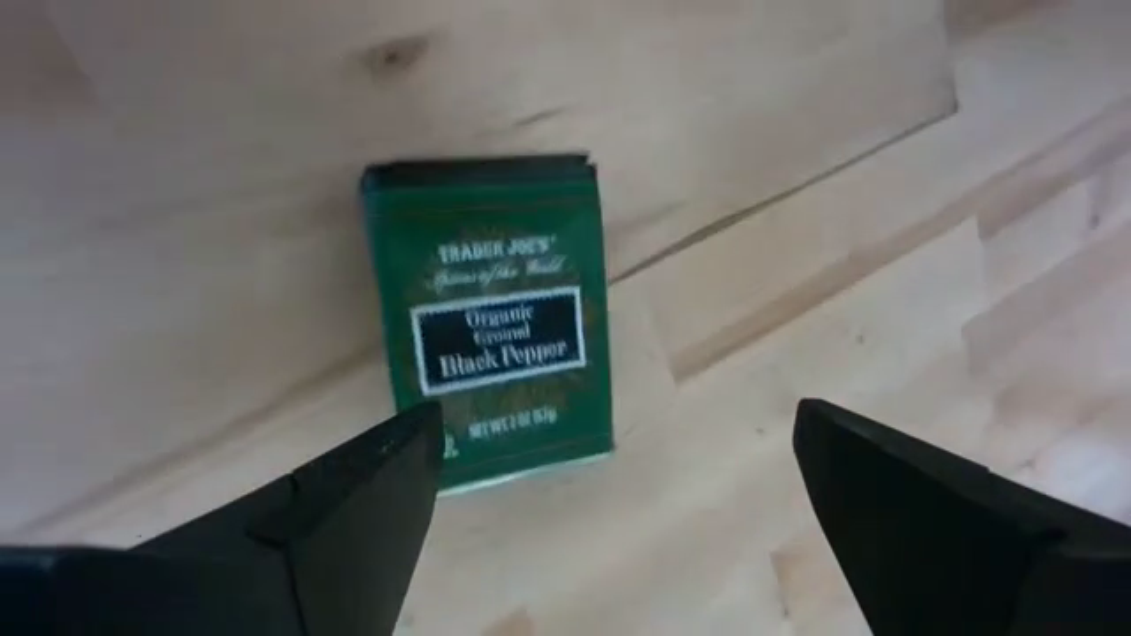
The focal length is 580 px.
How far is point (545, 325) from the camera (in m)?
0.146
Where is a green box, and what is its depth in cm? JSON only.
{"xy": [485, 223], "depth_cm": 13.5}
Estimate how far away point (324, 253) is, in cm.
15.2
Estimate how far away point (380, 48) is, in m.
0.149
